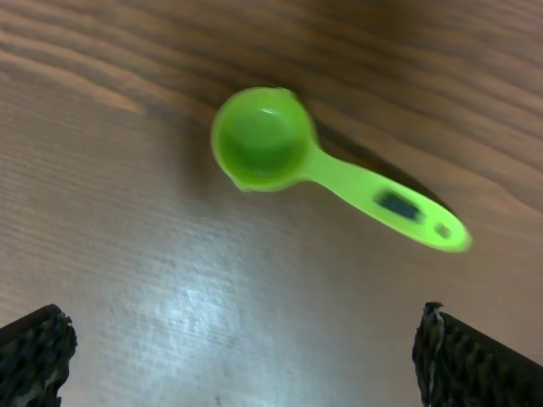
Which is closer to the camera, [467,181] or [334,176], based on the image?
[334,176]

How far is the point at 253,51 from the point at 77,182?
0.384 feet

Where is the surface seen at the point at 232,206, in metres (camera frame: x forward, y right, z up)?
(0.196, -0.021, -0.002)

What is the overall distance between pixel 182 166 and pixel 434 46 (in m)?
0.144

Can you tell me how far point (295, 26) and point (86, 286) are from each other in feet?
0.587

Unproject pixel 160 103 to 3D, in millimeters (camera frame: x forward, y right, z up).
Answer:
(190, -59, 53)

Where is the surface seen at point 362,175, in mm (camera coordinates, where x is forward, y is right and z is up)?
(181, 43, 13)

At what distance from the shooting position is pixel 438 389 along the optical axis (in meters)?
0.089

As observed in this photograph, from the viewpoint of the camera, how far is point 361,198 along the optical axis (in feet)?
0.599

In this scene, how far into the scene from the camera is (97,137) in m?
0.190

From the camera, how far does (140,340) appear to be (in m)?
0.200

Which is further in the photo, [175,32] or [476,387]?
[175,32]

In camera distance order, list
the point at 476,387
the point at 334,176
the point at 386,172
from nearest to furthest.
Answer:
the point at 476,387 → the point at 334,176 → the point at 386,172

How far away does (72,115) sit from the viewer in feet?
0.617

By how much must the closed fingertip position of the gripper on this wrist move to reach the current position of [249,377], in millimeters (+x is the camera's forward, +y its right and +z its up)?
(110, -5, -64)

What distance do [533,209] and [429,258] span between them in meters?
0.060

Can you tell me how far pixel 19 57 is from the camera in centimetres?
18.4

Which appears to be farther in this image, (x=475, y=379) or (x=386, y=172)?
(x=386, y=172)

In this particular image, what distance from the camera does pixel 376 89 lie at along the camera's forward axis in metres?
0.194

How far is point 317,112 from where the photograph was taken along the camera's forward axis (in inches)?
7.62

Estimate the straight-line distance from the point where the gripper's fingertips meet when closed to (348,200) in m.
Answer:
0.104

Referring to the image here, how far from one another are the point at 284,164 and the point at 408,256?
8.7 centimetres

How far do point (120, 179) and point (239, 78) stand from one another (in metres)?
0.083

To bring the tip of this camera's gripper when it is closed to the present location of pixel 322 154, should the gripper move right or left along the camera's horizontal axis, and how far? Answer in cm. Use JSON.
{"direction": "right", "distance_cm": 3.1}

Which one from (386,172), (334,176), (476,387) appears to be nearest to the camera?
(476,387)

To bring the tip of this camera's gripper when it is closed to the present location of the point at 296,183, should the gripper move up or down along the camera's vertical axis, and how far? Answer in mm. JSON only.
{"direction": "up", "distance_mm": 44}

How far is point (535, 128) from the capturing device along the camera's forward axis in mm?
199
